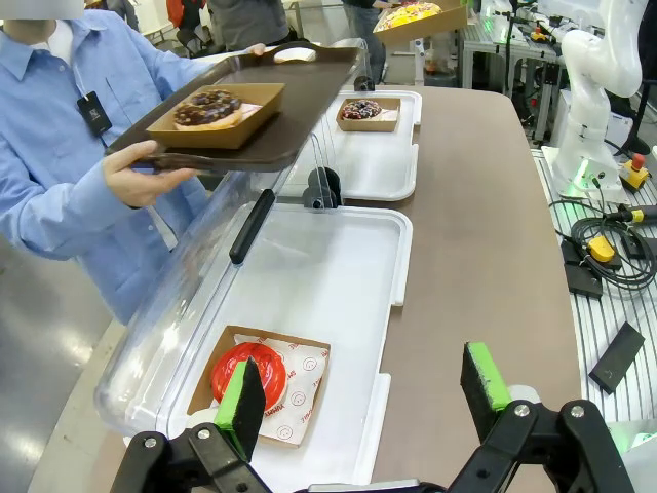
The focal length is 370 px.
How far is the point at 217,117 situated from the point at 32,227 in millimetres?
285

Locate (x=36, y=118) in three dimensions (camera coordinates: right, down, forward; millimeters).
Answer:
(-424, -194, 398)

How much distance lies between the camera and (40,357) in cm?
147.7

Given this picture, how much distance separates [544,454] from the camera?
0.094 metres

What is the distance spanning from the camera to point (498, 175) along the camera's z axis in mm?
667

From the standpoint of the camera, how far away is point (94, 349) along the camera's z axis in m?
1.512

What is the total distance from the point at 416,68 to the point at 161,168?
2128mm

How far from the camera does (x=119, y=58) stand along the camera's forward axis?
50.7 cm

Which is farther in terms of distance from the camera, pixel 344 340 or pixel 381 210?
pixel 381 210

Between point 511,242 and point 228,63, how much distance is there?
1.906 feet

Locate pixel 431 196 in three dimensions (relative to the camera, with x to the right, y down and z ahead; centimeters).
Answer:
(18.5, -9.8, 64.2)

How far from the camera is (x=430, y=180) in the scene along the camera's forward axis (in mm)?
674

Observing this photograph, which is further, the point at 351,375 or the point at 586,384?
the point at 586,384

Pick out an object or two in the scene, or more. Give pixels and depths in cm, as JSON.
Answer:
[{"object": "chocolate donut", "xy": [208, 105], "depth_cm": 41.1}, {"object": "red donut", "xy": [270, 365], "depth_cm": 42.2}]

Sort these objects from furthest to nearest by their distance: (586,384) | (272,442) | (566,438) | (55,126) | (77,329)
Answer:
1. (77,329)
2. (586,384)
3. (55,126)
4. (272,442)
5. (566,438)

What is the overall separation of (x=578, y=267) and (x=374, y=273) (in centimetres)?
46.8

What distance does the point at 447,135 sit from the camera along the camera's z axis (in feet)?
2.560

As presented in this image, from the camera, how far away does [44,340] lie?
5.093 ft
